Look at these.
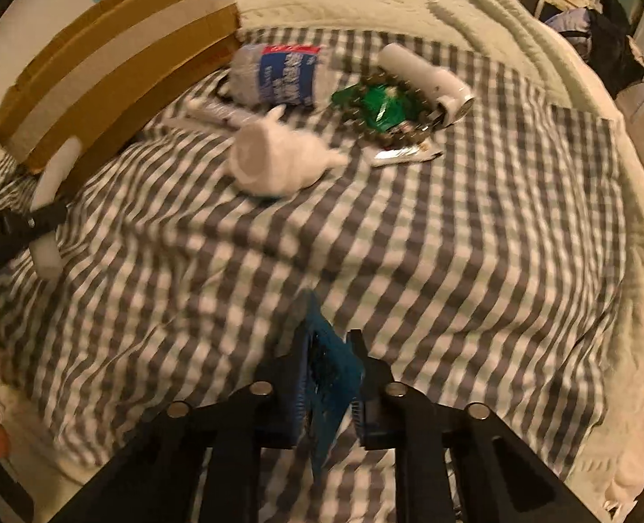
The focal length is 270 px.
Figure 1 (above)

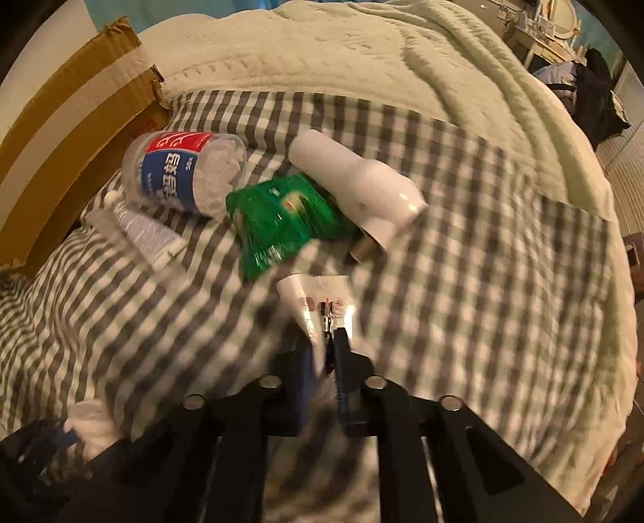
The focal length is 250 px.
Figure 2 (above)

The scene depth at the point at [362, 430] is 0.07 m.
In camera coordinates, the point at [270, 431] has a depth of 0.07 m.
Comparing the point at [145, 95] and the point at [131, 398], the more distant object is the point at [145, 95].
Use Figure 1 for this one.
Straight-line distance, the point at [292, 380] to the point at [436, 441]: 0.05 m.
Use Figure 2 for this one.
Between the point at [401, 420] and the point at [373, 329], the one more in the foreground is the point at [401, 420].
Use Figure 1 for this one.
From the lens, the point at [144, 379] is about 0.16 m away.
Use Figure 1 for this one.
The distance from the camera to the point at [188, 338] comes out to 0.18 m.
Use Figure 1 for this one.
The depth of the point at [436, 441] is 0.05 m.
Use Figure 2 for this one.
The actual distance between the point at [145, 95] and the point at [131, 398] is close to 0.26 m.
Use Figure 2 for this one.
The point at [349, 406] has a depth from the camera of 0.07 m.
